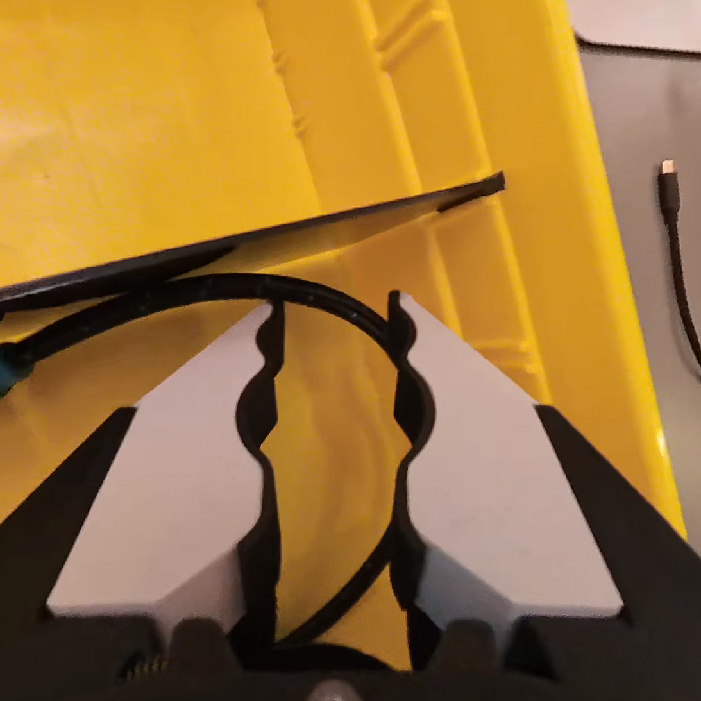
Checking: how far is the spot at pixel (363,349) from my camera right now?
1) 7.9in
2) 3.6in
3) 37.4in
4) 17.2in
1) 7.9in
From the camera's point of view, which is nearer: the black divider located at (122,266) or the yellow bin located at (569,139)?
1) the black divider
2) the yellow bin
1) the black divider
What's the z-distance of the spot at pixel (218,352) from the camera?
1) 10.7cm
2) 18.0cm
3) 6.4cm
1) 10.7cm
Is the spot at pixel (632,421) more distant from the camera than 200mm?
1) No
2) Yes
1) No
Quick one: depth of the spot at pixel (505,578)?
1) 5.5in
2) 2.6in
2) 2.6in
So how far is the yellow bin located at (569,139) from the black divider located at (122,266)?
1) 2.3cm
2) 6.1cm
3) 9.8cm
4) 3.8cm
3) 9.8cm
